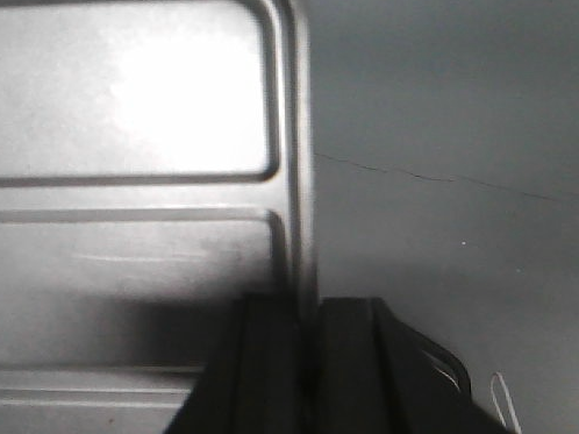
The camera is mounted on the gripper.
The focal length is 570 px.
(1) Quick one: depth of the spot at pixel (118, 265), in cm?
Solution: roughly 12.1 centimeters
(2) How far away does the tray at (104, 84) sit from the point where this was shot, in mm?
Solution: roughly 113 millimeters
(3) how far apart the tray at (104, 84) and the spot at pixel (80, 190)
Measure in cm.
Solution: roughly 2.3 centimeters
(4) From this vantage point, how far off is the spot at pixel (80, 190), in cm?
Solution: roughly 12.0 centimeters
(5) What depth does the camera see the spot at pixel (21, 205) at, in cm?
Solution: roughly 11.7 centimeters
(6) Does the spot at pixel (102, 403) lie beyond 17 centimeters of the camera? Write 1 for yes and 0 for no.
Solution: 0
